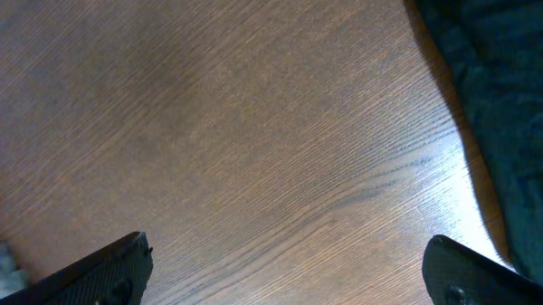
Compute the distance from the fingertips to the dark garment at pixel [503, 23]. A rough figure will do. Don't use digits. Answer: Twenty-two centimetres
